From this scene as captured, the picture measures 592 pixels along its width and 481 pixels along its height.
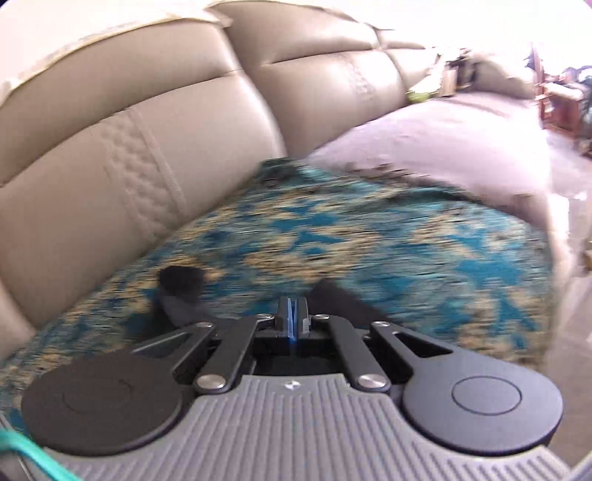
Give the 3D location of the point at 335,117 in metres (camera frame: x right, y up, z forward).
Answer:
(0.113, 0.306, 0.675)

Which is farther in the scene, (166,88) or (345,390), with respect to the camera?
(166,88)

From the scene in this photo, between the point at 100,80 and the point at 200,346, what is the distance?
543 mm

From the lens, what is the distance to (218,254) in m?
0.304

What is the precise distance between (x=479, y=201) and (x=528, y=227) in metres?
0.087

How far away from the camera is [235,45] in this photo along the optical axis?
0.552 m

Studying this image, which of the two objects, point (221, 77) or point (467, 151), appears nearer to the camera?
point (467, 151)

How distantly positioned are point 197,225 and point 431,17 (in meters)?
1.697

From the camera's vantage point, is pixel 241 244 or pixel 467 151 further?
pixel 467 151

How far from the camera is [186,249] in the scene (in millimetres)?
325

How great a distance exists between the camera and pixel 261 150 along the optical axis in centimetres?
55.1

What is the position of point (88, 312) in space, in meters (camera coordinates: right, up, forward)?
(-0.235, -0.092, 0.243)

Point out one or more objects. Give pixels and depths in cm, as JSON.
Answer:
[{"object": "sofa", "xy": [155, 122], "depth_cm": 41.8}]

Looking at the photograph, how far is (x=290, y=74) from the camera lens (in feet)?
1.990

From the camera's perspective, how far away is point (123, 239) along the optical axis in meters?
0.392

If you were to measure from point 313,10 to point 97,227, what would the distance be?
826mm

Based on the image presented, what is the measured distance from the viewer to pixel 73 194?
338mm

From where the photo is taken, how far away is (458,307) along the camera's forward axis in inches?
7.89
